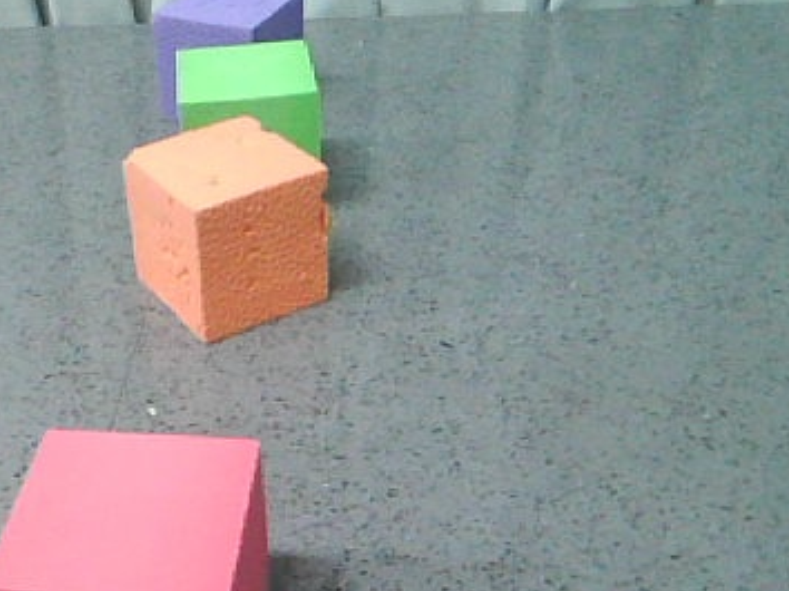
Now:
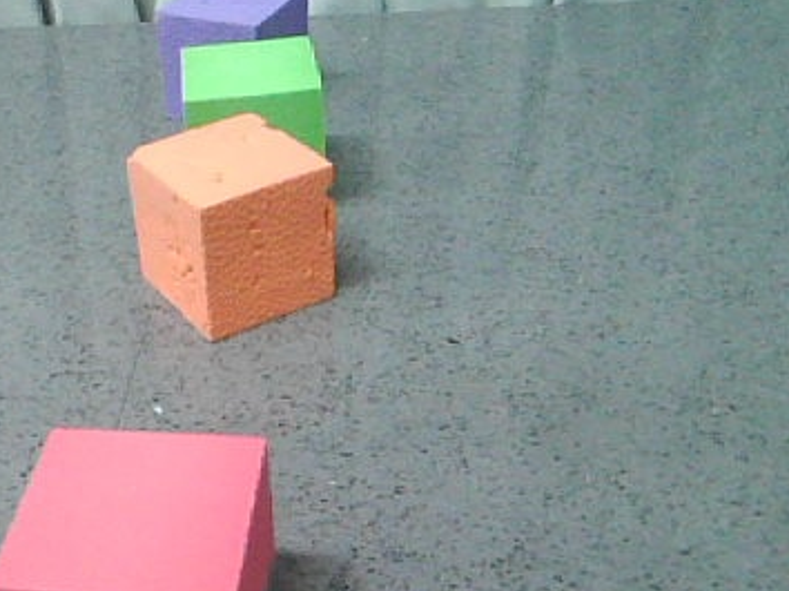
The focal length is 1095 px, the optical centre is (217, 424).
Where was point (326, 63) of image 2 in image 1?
[322, 66]
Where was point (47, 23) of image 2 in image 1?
[44, 24]
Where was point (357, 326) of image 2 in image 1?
[351, 329]
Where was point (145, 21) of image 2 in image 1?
[142, 22]
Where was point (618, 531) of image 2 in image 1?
[609, 535]
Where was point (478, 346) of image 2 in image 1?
[471, 350]
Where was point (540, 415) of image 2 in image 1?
[532, 420]
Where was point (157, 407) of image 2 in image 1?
[150, 408]
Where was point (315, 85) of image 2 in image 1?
[311, 89]
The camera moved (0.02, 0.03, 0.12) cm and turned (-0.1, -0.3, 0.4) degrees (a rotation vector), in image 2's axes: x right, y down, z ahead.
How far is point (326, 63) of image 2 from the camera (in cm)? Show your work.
Same point in image 1: (322, 66)
Lens distortion: small
Corrected for the turn = (322, 66) rotated by (0.1, 0.3, -0.4) degrees = (325, 63)
Shift in x = 325 - 326 = -1 px, too small to triangulate
Estimated depth ≈ 65.3 cm
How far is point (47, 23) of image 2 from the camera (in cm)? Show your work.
Same point in image 1: (44, 24)
Lens distortion: small
Corrected for the turn = (44, 24) rotated by (0.1, 0.3, -0.4) degrees = (47, 23)
Shift in x = 47 - 47 = 0 px, too small to triangulate
Estimated depth ≈ 74.6 cm
